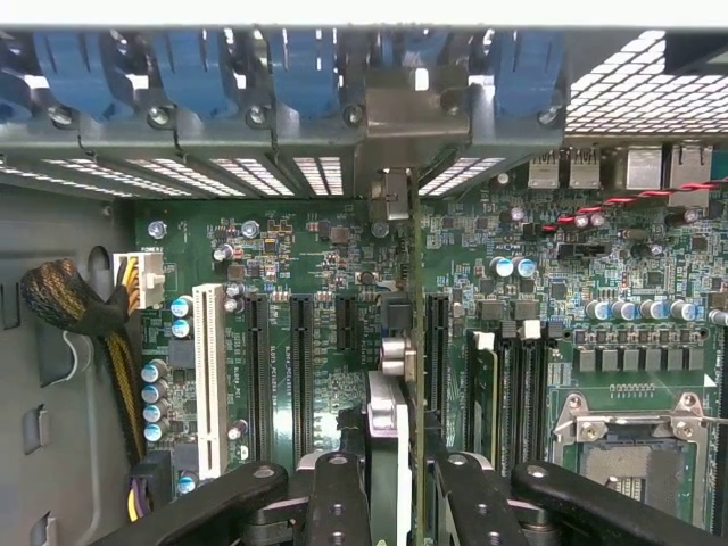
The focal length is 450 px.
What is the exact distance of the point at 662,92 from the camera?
118 mm

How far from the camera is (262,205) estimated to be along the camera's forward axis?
0.20 m

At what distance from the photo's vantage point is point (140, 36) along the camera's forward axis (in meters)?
0.09

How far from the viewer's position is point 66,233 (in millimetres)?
163

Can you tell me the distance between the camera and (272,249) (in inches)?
8.03

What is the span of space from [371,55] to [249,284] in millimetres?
137

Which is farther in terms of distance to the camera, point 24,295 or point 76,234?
point 76,234

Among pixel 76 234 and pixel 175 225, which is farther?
pixel 175 225

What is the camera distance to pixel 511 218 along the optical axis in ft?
0.67

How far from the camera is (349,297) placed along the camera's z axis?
20.4cm

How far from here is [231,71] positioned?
0.280 ft

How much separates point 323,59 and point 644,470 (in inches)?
9.32

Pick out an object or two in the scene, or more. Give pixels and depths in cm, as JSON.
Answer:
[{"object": "motherboard", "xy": [329, 284], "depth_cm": 20.6}]

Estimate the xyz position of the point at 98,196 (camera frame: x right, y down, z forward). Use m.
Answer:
(-0.103, -0.032, 0.173)

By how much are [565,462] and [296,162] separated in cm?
19.2

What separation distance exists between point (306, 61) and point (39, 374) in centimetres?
14.1

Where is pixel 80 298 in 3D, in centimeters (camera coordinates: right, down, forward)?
(-8.8, 0.6, 13.8)

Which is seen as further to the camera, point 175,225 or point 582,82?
point 175,225
